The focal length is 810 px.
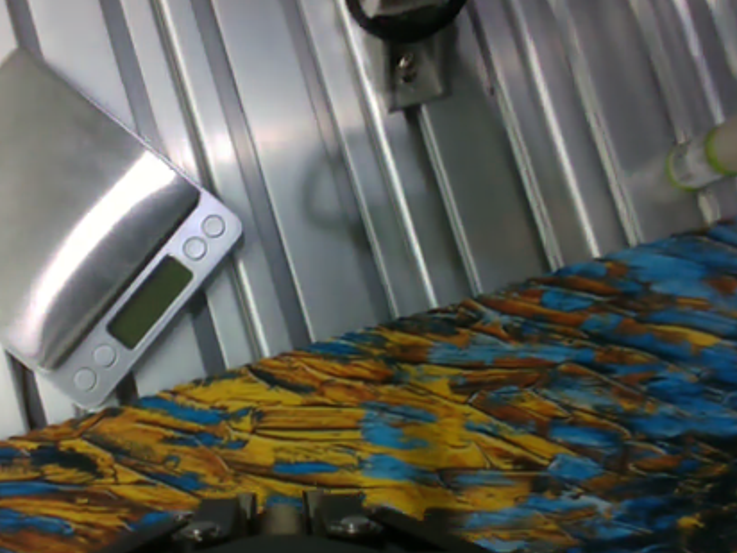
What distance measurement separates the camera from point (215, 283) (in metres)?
0.350

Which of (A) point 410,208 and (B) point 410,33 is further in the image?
(A) point 410,208

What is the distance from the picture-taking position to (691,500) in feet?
1.228

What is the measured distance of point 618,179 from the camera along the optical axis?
15.28 inches

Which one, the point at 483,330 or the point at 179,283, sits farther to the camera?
the point at 483,330

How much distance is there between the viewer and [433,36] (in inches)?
14.47

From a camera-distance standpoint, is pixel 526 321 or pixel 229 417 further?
pixel 526 321

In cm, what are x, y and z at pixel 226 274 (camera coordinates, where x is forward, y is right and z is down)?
(35.1, -6.2, -0.1)

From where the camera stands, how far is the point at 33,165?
0.325m

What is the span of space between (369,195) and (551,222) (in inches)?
3.34

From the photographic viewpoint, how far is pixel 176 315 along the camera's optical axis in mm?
345

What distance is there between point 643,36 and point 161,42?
226mm

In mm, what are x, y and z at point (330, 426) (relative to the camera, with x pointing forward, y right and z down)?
(351, -17, 65)

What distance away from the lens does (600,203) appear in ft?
1.264

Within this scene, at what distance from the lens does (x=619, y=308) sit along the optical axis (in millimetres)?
379

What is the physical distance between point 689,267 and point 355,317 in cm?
15.6

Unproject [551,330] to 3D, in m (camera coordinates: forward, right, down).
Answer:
(0.373, 0.082, 0.024)

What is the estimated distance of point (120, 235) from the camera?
0.330 metres

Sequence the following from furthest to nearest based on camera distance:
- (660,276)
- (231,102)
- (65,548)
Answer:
1. (660,276)
2. (231,102)
3. (65,548)

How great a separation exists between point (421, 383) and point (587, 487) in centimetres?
8.6

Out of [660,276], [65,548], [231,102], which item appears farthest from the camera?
[660,276]

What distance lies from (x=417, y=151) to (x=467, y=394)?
0.367 feet

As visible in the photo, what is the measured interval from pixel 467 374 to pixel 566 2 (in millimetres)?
182
